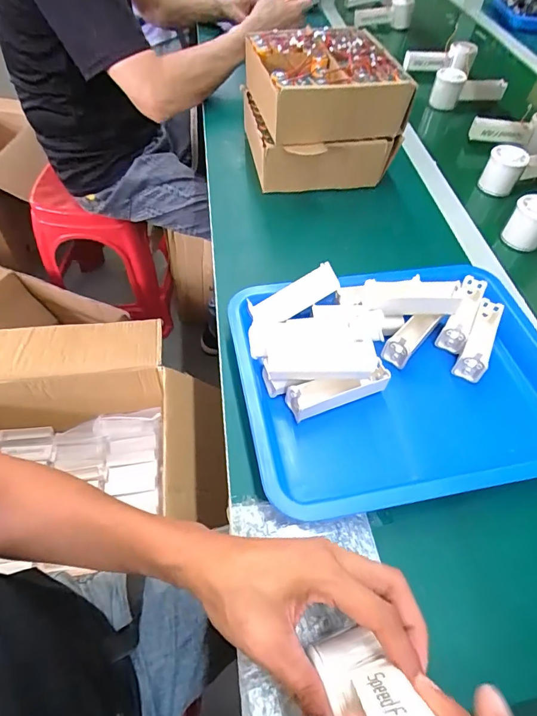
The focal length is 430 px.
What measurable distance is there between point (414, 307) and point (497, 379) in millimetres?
148

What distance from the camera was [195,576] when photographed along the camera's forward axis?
0.283 meters

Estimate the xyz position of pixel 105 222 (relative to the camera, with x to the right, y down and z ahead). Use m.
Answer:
(-0.422, -0.350, 1.102)

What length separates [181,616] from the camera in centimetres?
48.2

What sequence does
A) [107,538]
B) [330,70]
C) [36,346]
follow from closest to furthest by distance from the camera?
1. [107,538]
2. [330,70]
3. [36,346]

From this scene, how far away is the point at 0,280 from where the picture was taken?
1.196m

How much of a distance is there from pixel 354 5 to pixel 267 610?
1.860 m

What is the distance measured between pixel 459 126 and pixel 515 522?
0.960 meters

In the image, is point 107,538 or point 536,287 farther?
point 536,287

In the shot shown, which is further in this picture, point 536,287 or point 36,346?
point 36,346

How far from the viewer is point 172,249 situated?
1.198 meters

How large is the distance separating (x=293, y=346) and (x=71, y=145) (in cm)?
85.1

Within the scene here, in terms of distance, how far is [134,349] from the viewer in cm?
90.4

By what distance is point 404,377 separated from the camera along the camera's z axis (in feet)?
1.579

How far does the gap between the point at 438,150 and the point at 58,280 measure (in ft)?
3.634

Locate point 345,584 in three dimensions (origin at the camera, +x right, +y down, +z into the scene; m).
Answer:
(0.047, 0.139, 0.261)

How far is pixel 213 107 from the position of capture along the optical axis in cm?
90.6

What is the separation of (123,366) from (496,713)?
2.501 ft

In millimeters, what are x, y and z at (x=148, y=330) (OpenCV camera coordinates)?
(-265, -60, 944)

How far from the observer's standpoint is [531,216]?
608mm

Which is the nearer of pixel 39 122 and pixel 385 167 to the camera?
pixel 385 167

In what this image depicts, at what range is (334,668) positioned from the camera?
263 mm

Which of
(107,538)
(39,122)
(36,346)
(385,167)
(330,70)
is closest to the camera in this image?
(107,538)
